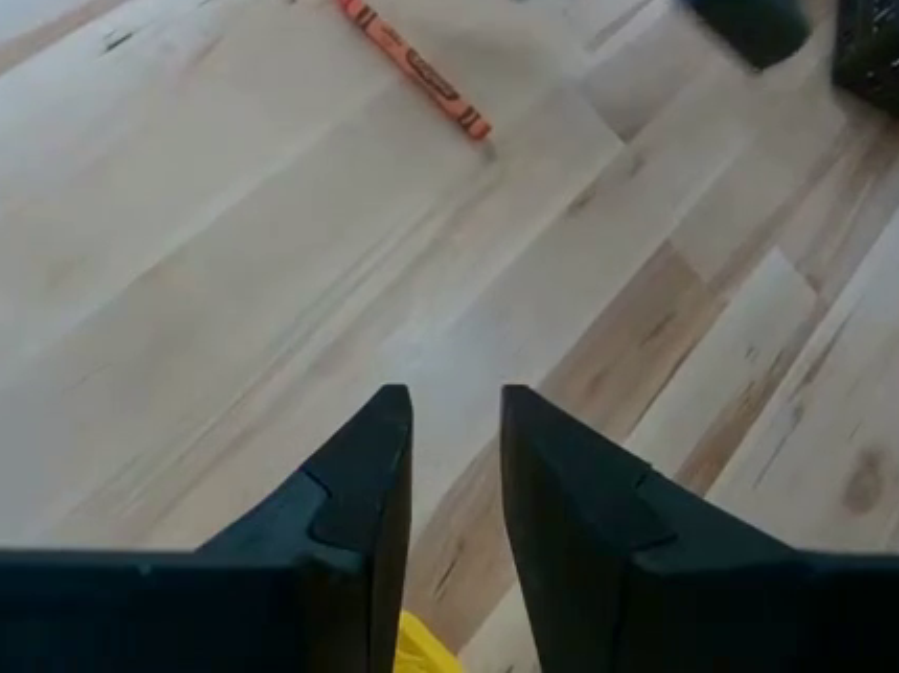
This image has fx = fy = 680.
Q1. how far till the fingertips are even with the orange-red crayon at (417, 67)
Answer in inches. Answer in JSON.
A1. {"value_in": 8}

Q2. What left/right and up/down correction puts the orange-red crayon at (417, 67) dead ahead of the jaws? Answer in inches. Answer in JSON. Positive means right and down.
A2. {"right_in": 0, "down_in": -2}

